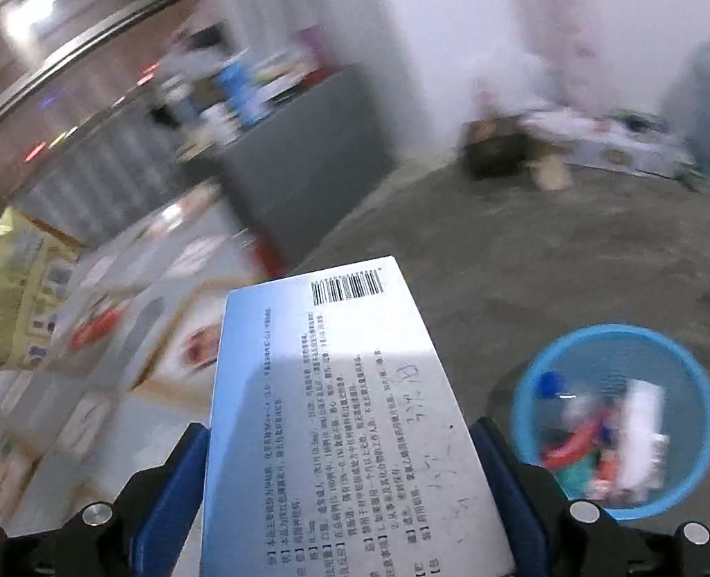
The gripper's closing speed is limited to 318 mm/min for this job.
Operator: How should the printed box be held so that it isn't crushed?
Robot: Gently, by its two sides
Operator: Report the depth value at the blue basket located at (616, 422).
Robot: 461 millimeters
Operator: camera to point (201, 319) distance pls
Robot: 338 millimeters
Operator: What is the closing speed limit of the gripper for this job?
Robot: The closing speed limit is 318 mm/min.
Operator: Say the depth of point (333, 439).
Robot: 107 millimeters
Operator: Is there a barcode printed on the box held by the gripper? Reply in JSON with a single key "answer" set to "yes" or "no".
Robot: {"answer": "yes"}
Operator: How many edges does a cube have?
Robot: Twelve edges
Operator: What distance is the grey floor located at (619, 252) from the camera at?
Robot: 830 millimeters
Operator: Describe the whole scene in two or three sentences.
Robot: A gripper holds a pale box covered in printed text above a grey floor. To the right is a round blue bin with assorted litter in it, and to the left is a surface covered in pictures. Blurry clutter sits on a grey cabinet and against the white wall in the background.
